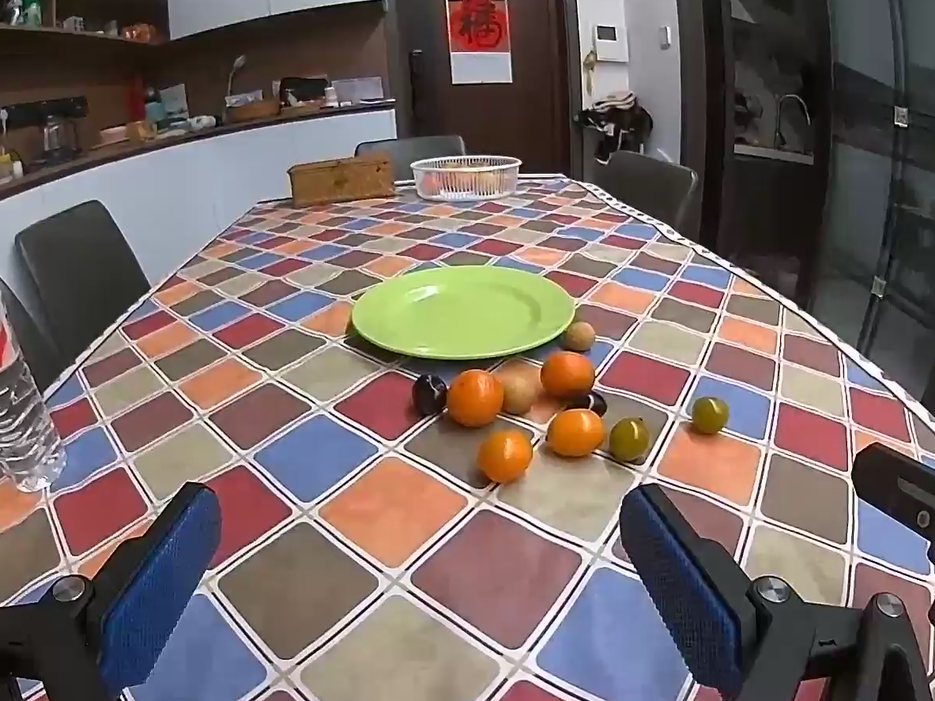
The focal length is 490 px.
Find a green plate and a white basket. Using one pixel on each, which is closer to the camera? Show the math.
Green plate: pixel (458, 313), depth ≈ 50.0 cm
White basket: pixel (463, 177), depth ≈ 102.0 cm
Depths: 50.0 < 102.0
Closer to the camera: green plate
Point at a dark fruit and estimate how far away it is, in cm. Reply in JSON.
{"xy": [427, 391], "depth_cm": 34.8}
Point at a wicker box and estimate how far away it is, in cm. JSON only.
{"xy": [344, 177], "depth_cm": 111.4}
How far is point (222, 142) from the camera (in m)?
1.964
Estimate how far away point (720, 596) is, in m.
0.062
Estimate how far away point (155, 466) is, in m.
0.317
